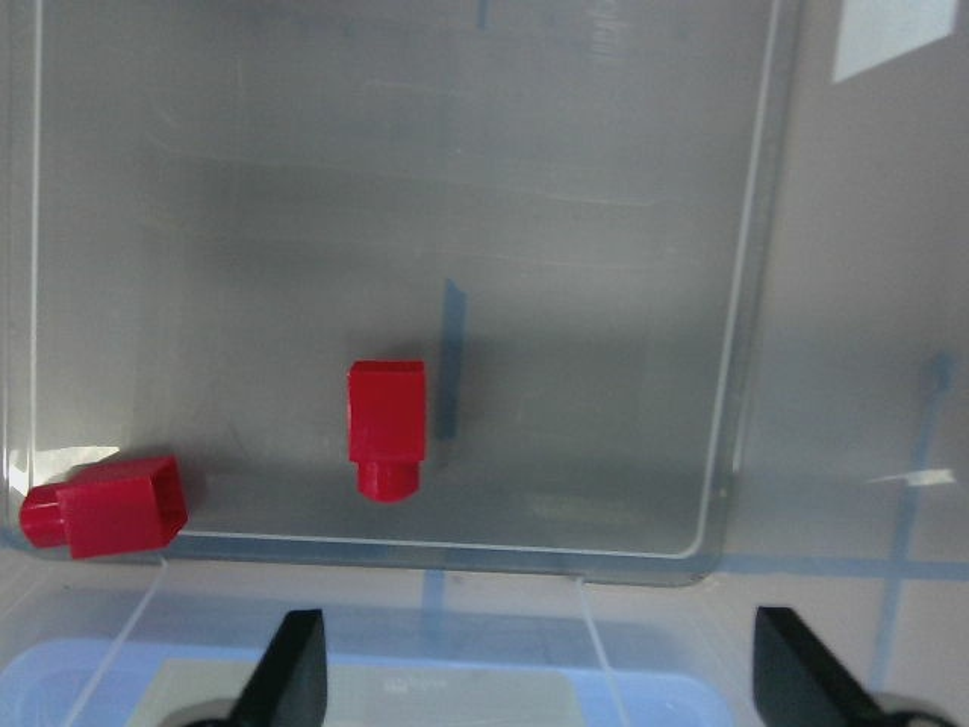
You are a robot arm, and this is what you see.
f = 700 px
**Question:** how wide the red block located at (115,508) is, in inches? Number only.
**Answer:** 1.5

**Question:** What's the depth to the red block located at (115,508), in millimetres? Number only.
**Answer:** 280

